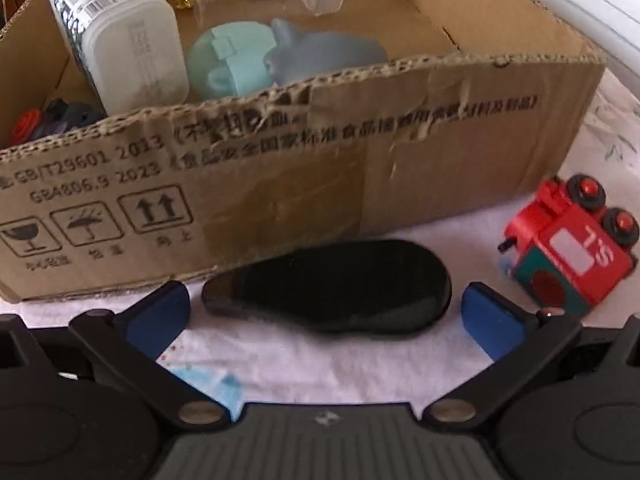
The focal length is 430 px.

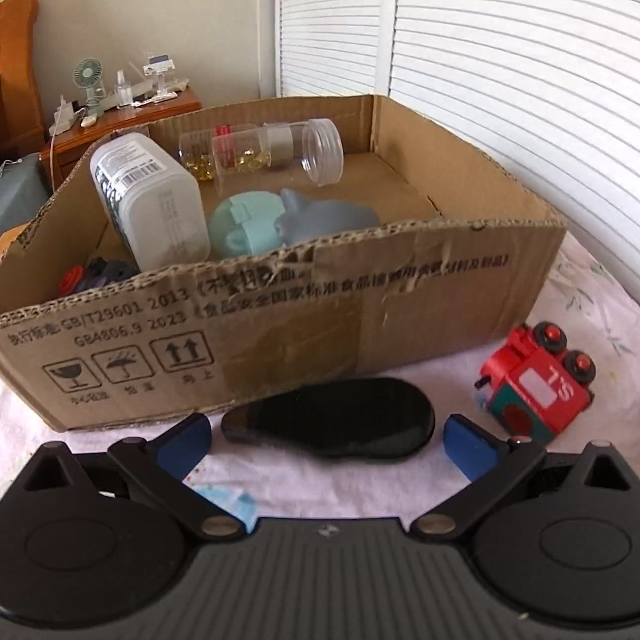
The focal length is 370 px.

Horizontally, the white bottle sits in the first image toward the left.
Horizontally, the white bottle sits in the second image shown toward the left.
